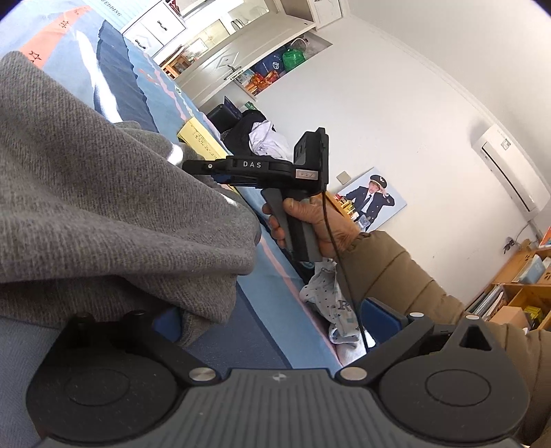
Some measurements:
> closer to camera: point (481, 307) or point (270, 289)?
Point (270, 289).
> Which is closer: point (363, 68), point (429, 216)?
Point (429, 216).
> What depth would a depth sensor at the camera report for point (447, 80)?
Approx. 1.74m.
> whats closer to the camera point (483, 156) or point (316, 374)
Point (316, 374).
